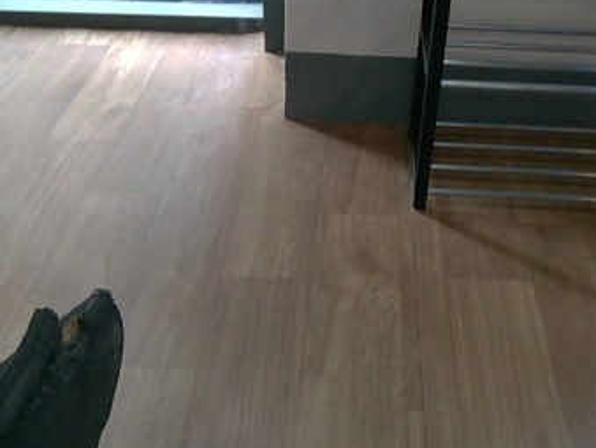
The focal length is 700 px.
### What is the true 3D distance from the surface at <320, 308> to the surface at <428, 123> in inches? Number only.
10.9

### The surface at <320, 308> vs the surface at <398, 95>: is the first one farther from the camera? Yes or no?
No.

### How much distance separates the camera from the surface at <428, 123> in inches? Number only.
34.8

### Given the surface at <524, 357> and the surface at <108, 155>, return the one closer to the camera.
surface at <524, 357>

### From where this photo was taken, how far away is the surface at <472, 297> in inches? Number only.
31.7

